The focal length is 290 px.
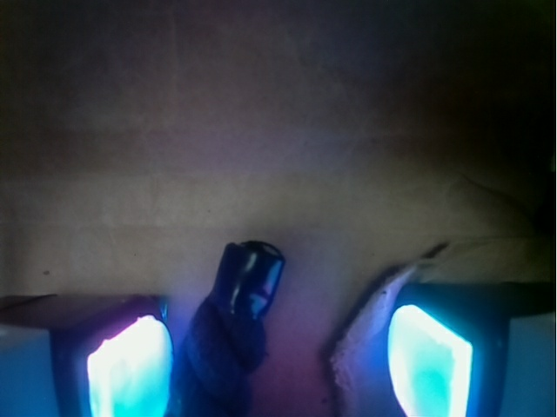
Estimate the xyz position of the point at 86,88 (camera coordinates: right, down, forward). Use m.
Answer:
(-0.035, -0.024, 0.054)

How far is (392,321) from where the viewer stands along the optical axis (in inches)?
2.59

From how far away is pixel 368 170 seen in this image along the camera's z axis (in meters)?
0.063

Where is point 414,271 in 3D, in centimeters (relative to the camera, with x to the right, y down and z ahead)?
(3.5, 1.4, 6.5)

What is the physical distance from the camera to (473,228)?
0.063 meters

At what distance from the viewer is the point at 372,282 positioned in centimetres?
6.5

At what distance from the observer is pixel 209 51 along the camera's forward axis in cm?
5.2

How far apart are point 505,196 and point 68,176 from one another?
0.099 metres

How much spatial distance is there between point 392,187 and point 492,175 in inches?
0.92

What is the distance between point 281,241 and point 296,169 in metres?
0.016

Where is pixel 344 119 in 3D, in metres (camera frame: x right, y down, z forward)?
(0.017, -0.019, 0.059)

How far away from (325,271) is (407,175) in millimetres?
28

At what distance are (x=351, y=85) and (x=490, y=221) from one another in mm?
45

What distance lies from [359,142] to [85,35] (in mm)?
57

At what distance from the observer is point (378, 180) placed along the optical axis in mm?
63

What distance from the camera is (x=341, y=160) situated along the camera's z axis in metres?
0.062

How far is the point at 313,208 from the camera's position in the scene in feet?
0.210

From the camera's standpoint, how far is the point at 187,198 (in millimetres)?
63
